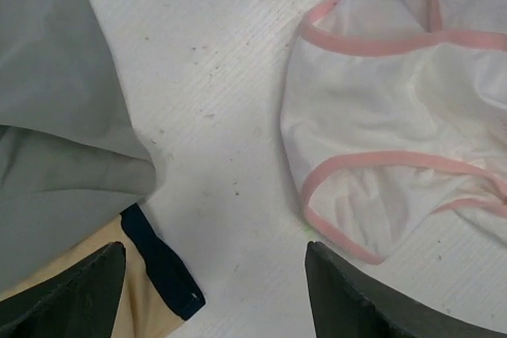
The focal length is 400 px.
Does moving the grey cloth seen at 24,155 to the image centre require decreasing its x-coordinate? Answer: no
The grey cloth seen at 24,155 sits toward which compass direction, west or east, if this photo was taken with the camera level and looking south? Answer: east
